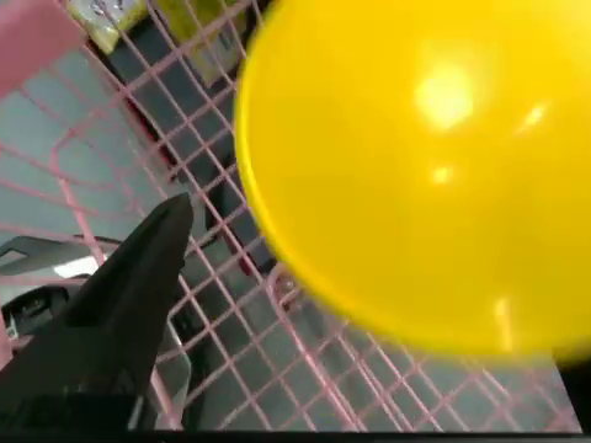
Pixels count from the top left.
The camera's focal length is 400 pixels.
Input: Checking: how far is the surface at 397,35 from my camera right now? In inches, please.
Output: 2.7 inches.
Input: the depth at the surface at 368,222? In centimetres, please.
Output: 6.7 centimetres.
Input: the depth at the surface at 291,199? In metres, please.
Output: 0.068 metres.
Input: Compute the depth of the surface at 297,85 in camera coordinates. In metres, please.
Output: 0.071 metres.
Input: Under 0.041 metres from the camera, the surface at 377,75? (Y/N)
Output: N.
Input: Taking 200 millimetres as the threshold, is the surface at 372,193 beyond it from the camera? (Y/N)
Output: N.
